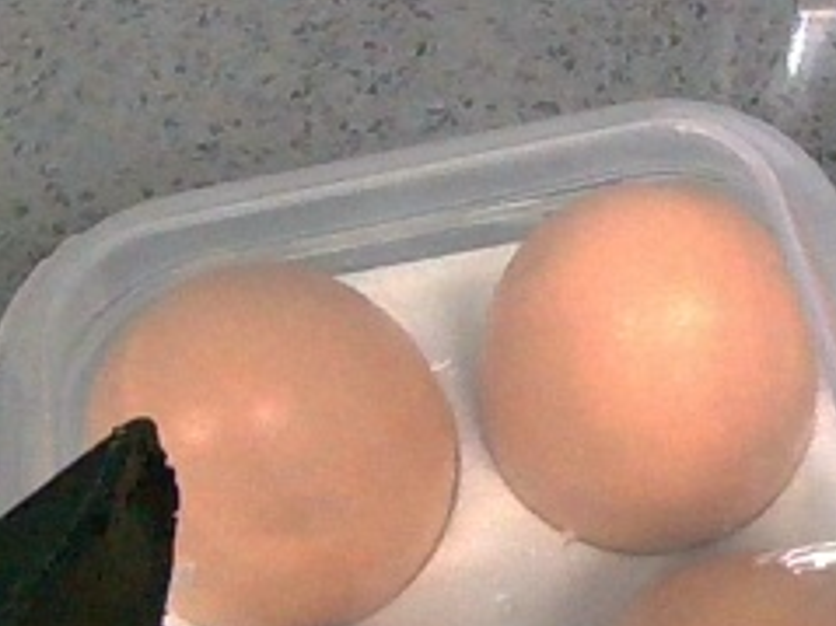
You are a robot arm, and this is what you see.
> need width of the brown egg
a. 3.9 cm
b. 6.1 cm
a
> Compute the depth of the box in camera coordinates.
a. 96.6 cm
b. 15.4 cm
c. 52.4 cm
d. 28.4 cm
b
> I'd like the distance from the camera to the brown egg.
a. 7.1 cm
b. 15.0 cm
b
> Report the point-to-point distance between the brown egg @ (x=648, y=361) and the box @ (x=407, y=169).
a. 3.4 cm
b. 7.2 cm
a
